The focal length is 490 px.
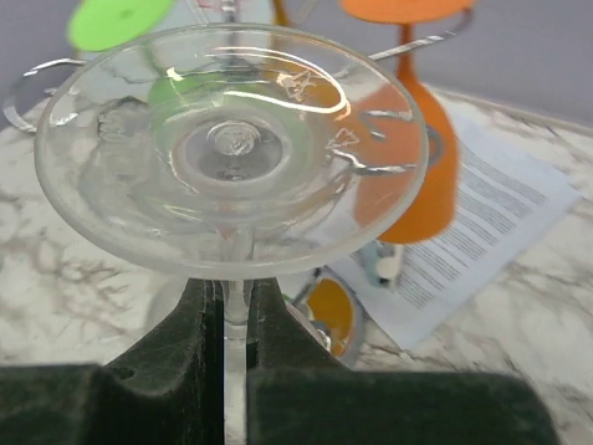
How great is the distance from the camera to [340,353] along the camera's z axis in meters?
0.475

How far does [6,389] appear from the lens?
0.103 feet

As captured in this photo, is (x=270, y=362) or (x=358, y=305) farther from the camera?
(x=358, y=305)

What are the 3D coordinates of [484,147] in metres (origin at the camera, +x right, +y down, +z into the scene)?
(0.246, -0.099, 0.656)

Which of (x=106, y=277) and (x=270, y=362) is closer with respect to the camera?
(x=270, y=362)

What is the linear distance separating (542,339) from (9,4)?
89.6cm

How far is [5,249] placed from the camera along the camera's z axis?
62.4 centimetres

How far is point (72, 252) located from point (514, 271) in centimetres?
52.7

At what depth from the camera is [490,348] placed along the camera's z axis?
19.36 inches

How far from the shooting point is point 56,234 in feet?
2.072

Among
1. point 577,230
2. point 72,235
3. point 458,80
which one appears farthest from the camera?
point 458,80

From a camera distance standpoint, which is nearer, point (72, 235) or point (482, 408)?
point (482, 408)

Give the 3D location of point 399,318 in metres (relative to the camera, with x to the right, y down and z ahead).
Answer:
(0.106, 0.100, 0.515)

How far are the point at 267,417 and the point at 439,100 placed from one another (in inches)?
29.33

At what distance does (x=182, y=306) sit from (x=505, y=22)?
654mm

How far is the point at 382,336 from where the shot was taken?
1.663ft

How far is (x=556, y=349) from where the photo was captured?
48.6cm

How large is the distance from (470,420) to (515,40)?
2.323ft

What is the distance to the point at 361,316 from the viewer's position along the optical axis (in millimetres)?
511

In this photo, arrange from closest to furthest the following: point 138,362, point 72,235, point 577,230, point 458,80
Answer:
point 138,362 < point 577,230 < point 72,235 < point 458,80

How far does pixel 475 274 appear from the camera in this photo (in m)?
0.542

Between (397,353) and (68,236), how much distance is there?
1.436ft

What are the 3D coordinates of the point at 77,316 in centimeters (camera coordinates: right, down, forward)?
(-25.5, 11.0, 55.1)
